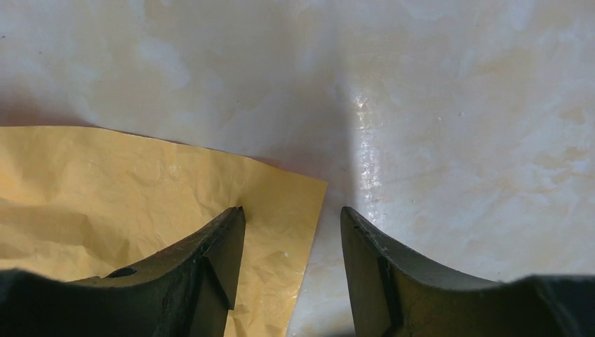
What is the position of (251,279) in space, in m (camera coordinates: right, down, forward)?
(-0.024, 0.058, 0.160)

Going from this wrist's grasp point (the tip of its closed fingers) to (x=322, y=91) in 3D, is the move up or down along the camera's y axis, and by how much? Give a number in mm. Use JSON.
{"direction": "up", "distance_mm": 55}

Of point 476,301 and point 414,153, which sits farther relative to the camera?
point 414,153

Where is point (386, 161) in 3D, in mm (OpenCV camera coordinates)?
(42, -4, 144)

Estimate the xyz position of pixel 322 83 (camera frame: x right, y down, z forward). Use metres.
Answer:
(0.011, -0.038, 0.133)

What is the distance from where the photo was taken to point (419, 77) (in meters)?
0.133

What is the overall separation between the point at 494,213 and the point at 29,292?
0.174 metres

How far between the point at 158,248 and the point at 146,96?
7.6cm

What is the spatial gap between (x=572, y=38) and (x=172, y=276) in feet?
0.578

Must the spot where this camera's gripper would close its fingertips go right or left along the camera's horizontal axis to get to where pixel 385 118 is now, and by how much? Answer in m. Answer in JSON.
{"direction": "right", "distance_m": 0.044}

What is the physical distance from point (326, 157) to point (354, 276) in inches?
2.17

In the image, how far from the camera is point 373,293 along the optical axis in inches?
3.41

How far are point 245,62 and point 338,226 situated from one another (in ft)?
0.293

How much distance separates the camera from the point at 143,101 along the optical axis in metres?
0.136

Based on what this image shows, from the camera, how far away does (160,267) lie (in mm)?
76

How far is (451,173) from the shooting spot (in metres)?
0.145

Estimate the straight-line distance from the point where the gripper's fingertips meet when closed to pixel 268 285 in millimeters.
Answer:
44

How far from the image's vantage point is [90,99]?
13.6 cm

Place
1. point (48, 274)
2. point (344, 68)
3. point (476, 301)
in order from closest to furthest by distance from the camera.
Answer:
point (476, 301) < point (344, 68) < point (48, 274)

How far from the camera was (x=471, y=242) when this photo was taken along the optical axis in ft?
0.511

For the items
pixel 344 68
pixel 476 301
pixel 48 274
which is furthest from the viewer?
pixel 48 274

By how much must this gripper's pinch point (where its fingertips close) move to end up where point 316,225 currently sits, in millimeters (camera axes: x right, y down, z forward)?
(14, 7, 4)

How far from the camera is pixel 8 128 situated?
133 mm

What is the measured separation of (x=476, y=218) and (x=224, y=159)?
0.421ft

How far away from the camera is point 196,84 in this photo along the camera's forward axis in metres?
0.134

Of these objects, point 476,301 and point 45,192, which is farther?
point 45,192
